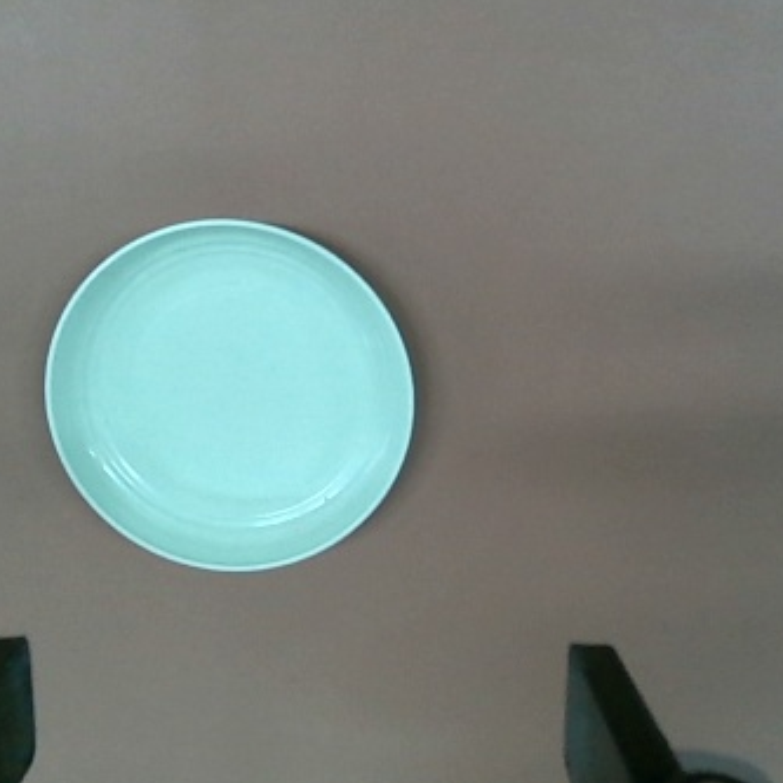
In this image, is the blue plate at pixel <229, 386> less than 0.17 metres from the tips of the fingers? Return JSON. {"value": false}
